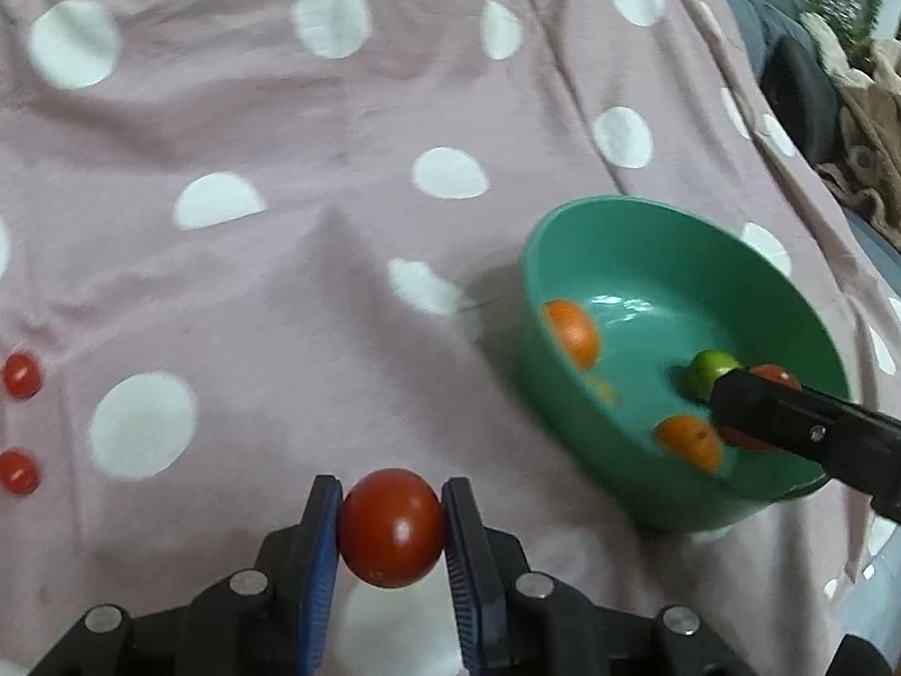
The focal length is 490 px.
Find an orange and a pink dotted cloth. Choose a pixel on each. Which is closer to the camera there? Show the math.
Orange: pixel (578, 336), depth ≈ 24.6 cm
Pink dotted cloth: pixel (238, 161), depth ≈ 34.3 cm
Depths: 24.6 < 34.3
Answer: orange
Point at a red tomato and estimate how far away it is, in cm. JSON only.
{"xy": [388, 518], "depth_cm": 10.4}
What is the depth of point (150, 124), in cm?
28.5
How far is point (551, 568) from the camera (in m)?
0.17
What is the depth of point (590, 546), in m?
0.17
